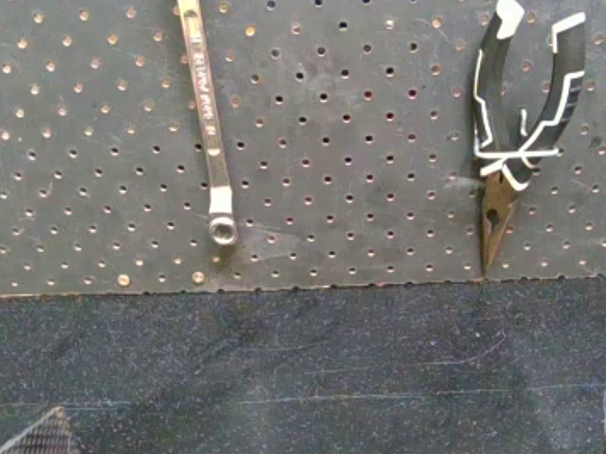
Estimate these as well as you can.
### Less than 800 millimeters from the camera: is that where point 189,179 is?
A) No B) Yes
B)

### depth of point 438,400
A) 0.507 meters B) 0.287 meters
B)

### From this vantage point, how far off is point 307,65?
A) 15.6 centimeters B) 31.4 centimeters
B)

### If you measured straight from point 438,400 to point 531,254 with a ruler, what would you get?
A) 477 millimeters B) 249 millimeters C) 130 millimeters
C)

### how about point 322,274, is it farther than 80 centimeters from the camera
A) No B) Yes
A)

